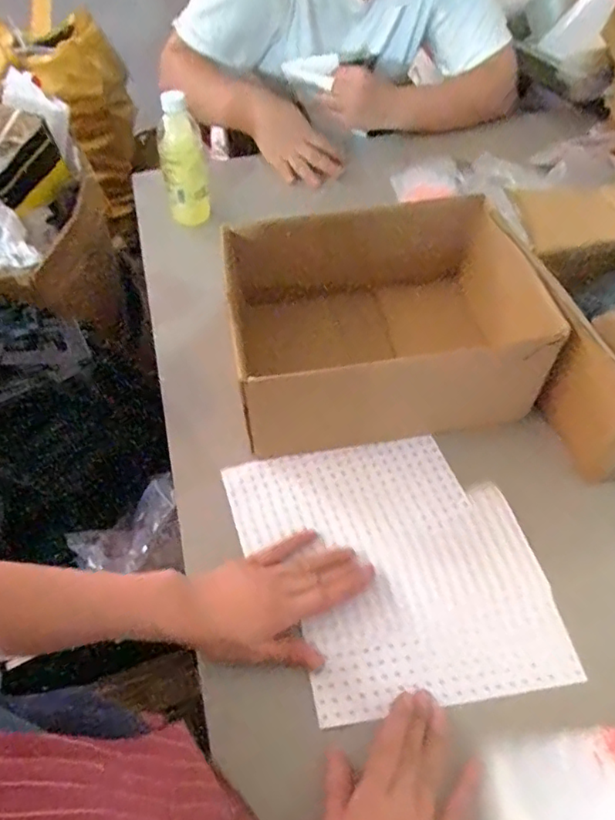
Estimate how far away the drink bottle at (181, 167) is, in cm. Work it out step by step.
Edges: (174, 90), (192, 227)
True span ≈ 18.7 cm
Apparent span = √((192 - 174)² + (227 - 90)²) = 138 px
Focal length ≈ 590 px
Depth = focal length · true span / apparent span = 590 · 18.7 / 138 = 79.9 cm
